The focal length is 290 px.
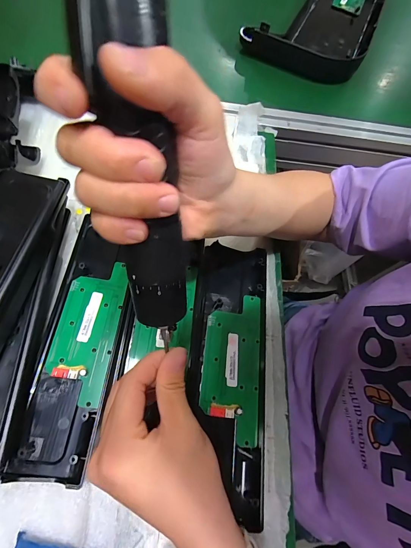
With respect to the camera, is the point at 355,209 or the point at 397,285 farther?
the point at 355,209

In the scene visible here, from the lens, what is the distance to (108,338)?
0.891 ft

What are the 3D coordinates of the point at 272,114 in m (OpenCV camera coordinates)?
(0.104, -0.247, 0.443)

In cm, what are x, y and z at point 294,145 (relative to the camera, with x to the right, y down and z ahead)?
(14.6, -21.0, 47.0)

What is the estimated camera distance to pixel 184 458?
16.9cm

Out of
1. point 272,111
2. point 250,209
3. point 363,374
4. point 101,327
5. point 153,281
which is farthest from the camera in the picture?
point 272,111

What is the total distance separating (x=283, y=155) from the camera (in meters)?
0.490

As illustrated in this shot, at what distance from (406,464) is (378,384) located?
0.054 metres

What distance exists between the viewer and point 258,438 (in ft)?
0.836

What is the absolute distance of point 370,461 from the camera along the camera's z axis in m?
0.230

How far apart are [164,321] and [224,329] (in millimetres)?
123

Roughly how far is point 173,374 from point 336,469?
0.199m

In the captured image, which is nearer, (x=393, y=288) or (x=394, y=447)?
(x=394, y=447)

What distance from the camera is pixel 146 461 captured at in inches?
6.27

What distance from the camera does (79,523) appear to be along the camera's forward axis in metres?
0.224

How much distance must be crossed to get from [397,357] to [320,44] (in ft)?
1.919

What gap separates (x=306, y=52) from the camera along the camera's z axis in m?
0.455

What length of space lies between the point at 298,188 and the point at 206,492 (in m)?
0.248

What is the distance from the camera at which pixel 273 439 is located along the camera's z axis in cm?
26.6

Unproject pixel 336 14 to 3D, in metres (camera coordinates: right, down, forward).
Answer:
(0.264, -0.524, 0.580)

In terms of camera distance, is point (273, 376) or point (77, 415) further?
point (273, 376)

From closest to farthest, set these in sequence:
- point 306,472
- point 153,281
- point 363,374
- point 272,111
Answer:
point 153,281 < point 363,374 < point 306,472 < point 272,111

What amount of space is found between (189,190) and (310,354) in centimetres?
31.2
